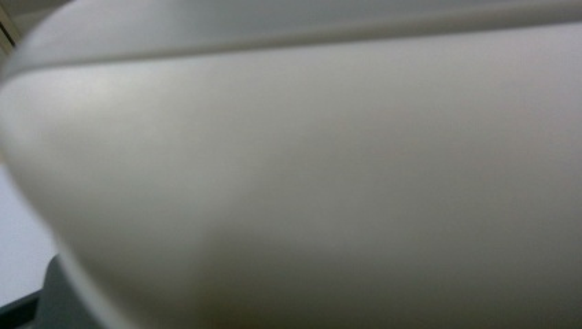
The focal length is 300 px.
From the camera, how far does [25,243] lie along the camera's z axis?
155 millimetres

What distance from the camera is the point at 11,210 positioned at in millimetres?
173

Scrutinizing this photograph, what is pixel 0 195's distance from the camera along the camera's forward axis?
183 millimetres

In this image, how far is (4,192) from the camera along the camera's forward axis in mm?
185

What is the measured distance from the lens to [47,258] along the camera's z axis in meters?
0.147
